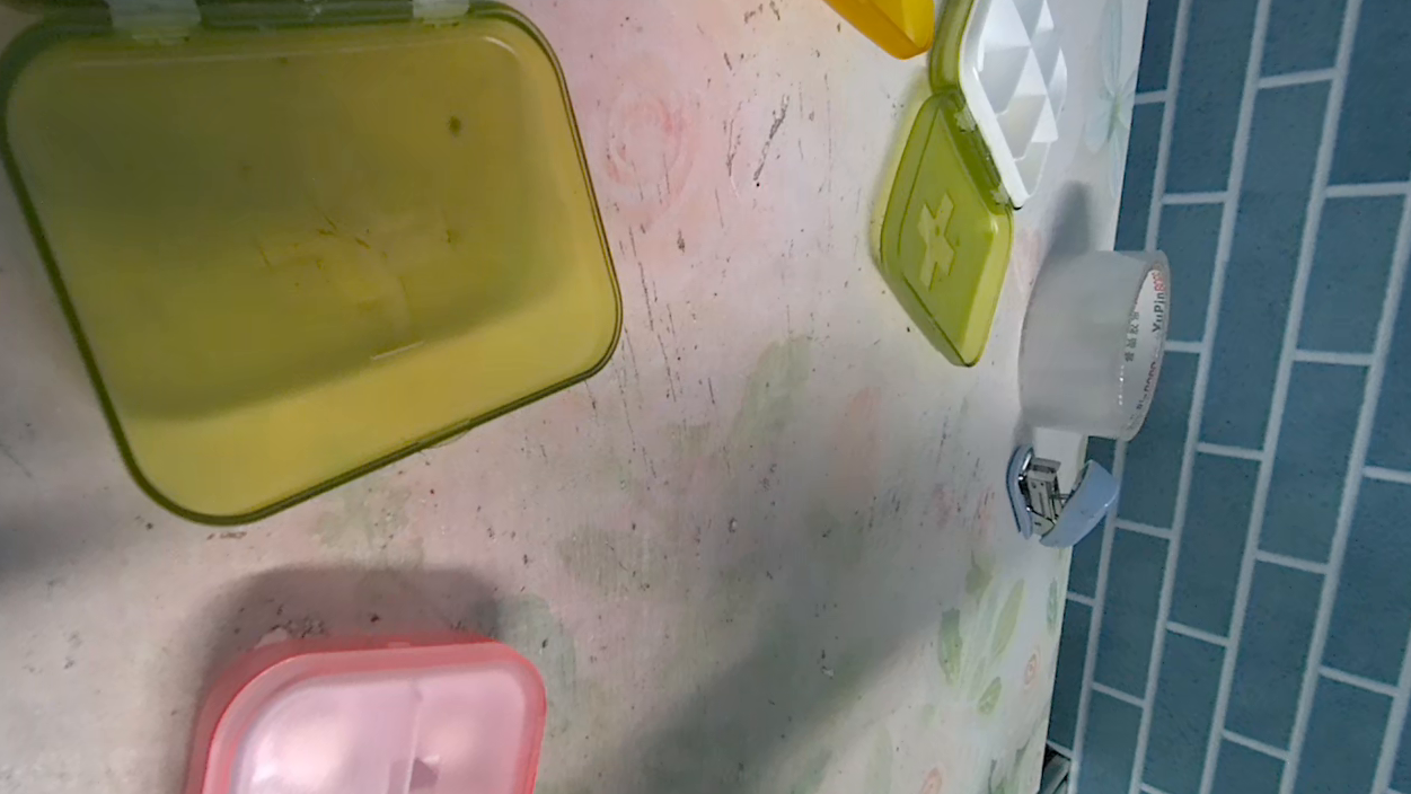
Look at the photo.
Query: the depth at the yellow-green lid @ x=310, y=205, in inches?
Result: 5.3 inches
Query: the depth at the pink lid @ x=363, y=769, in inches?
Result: 5.7 inches
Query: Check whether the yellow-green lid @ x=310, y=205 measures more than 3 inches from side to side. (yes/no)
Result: Yes
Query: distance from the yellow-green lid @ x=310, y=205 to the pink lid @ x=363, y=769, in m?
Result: 0.098 meters
